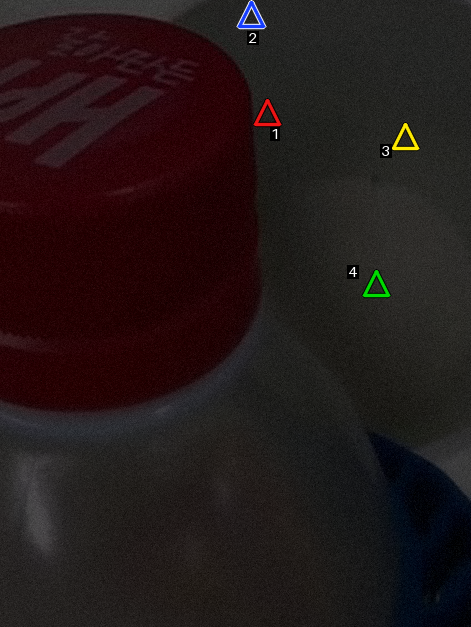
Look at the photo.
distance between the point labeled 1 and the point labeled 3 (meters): 0.080
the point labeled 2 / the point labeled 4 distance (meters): 0.222
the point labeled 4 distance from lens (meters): 0.556
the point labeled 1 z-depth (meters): 0.474
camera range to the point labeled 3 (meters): 0.494
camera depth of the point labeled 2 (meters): 0.381
